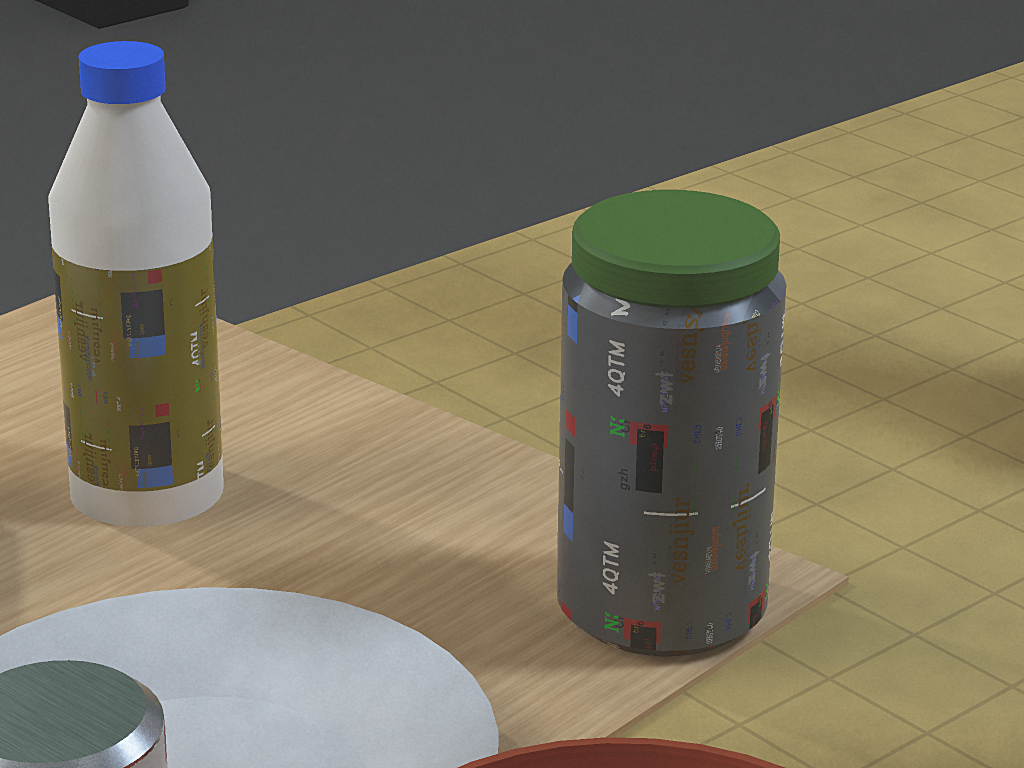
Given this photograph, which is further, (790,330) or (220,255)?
(220,255)

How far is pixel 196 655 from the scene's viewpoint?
896mm

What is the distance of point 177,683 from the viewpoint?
888 mm

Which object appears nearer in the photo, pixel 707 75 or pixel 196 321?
pixel 196 321

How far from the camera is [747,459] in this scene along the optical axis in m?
0.888

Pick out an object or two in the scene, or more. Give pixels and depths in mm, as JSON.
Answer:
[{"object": "bottle", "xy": [135, 301], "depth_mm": 956}]

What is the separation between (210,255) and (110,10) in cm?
246.7

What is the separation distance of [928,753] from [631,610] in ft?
0.363

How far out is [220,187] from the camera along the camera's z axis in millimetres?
2900

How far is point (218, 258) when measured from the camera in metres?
2.727

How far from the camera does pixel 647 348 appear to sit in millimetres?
861

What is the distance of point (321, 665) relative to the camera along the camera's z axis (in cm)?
89.0

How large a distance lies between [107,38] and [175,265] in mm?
2448

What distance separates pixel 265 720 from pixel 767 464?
0.619 feet

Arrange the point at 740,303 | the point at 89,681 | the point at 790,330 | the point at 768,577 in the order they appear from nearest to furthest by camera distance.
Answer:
the point at 89,681 < the point at 740,303 < the point at 768,577 < the point at 790,330

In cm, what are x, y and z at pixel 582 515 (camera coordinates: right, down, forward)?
(2.4, 4.5, 90.3)

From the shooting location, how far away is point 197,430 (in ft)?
3.251

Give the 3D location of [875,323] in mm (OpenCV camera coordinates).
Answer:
(160, -27, 1171)
